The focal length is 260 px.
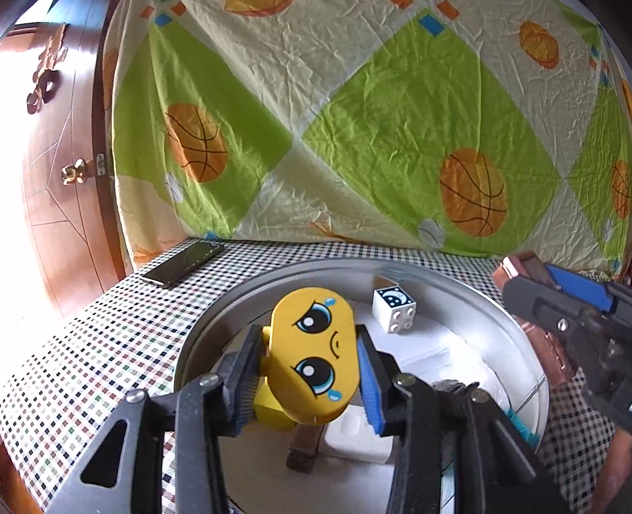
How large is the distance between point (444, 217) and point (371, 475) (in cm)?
41.4

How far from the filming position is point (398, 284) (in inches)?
10.71

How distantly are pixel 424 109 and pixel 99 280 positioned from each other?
888mm

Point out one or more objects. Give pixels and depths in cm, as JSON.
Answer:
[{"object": "metal tray", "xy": [198, 336], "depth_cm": 17.1}, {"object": "yellow crying-face block", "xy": [313, 359], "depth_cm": 10.0}]

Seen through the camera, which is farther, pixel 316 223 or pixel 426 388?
pixel 316 223

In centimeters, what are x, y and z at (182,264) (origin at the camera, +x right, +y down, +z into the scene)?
(-22.3, 1.2, 38.4)

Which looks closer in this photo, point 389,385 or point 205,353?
point 389,385

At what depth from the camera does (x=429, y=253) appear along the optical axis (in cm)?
46.1

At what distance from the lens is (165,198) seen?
473 mm

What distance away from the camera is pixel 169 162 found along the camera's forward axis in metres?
0.422

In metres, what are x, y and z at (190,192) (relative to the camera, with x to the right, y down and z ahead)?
(-0.245, -0.129, 0.444)

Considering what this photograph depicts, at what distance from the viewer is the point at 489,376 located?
7.01 inches

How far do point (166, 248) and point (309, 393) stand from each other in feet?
1.885

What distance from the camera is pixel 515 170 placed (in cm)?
33.9

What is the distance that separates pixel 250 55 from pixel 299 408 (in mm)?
483

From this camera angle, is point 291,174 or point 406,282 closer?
point 406,282

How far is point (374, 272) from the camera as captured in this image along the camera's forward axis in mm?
274

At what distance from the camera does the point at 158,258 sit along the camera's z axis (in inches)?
16.70
